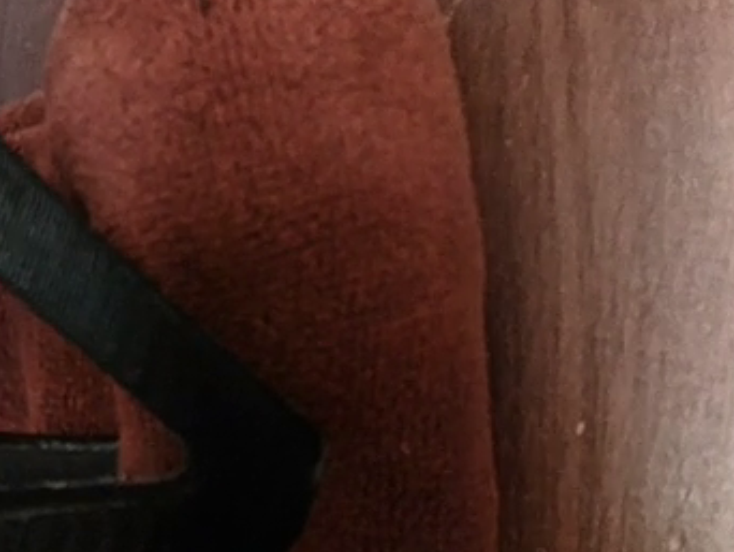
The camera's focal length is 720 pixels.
Question: ok so the surface at (408, 46) and the surface at (529, 172), which one is further away from the camera in this shot
Answer: The surface at (529, 172)

Question: Estimate depth: the surface at (271, 13). A rough figure will do. Say it as you would aloud.
Answer: Seventy-four millimetres

Question: How far off is the surface at (599, 523) from whoever took this picture? A rough figure will do. Say it as you would aloud.
Answer: Ninety-seven millimetres

Question: Relative to the surface at (91, 97), how far back does the surface at (576, 295) sit? A rough figure will do. Say it as you would aloud.
Answer: Twenty-six millimetres

Question: distance camera the surface at (471, 454)
A rough figure will do. Say it as you would aloud.
Answer: Eighty-five millimetres

